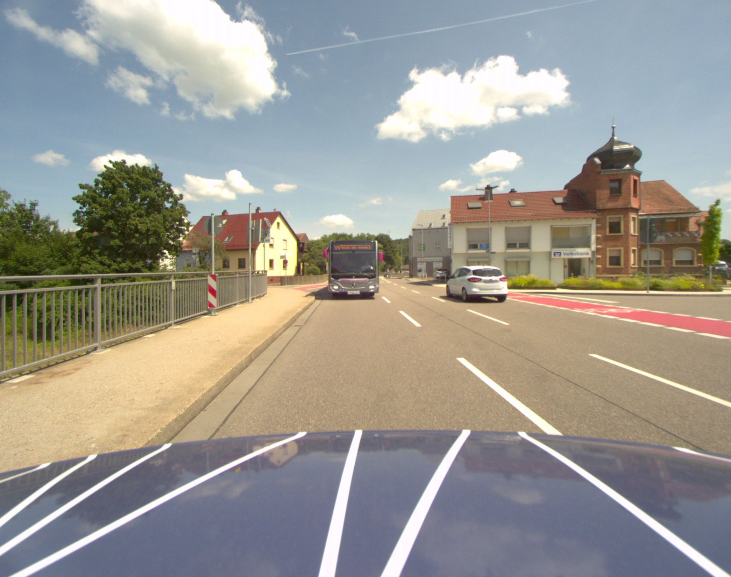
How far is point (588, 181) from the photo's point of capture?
97.2 feet

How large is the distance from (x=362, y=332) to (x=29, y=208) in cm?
4316

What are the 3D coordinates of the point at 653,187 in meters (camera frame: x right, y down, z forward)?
(29.22, -10.29, 32.37)

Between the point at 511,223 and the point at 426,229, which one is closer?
the point at 511,223

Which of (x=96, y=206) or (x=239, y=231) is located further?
(x=239, y=231)

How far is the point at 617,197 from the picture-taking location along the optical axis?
27.4m

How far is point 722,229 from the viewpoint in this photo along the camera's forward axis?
2384 centimetres

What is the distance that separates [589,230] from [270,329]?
102ft

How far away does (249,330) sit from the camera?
8.08 meters

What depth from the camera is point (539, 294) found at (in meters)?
19.3

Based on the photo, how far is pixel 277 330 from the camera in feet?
26.6

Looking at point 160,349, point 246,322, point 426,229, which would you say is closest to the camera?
point 160,349

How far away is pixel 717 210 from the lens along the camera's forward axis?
2404 cm

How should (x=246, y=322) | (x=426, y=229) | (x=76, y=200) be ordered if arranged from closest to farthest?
(x=246, y=322), (x=76, y=200), (x=426, y=229)

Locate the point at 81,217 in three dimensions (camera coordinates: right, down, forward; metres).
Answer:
(-22.66, -5.61, 24.65)

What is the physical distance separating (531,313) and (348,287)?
7.96 m

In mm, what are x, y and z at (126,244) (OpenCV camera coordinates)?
(-19287, -3514, 25175)

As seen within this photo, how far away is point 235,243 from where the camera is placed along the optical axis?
37.7 m

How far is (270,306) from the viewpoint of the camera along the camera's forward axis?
12.8 m

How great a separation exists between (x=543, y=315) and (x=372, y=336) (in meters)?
6.33

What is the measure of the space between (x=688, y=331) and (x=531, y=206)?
25889 millimetres

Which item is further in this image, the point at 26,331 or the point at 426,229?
the point at 426,229

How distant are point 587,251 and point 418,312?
80.5 feet
